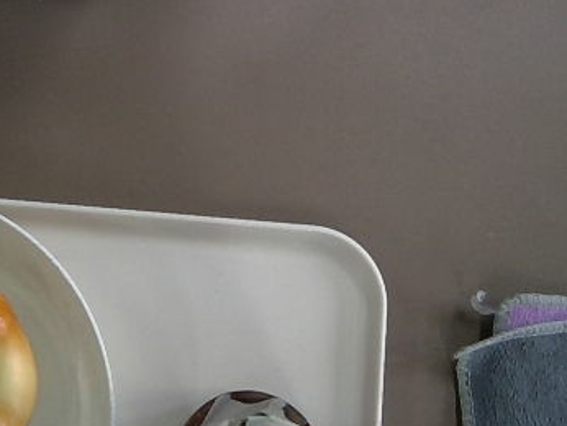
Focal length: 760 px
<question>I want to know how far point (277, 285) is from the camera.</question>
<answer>34.7 cm</answer>
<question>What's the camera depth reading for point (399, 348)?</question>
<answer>34.8 cm</answer>
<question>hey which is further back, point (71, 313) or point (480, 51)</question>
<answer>point (480, 51)</answer>
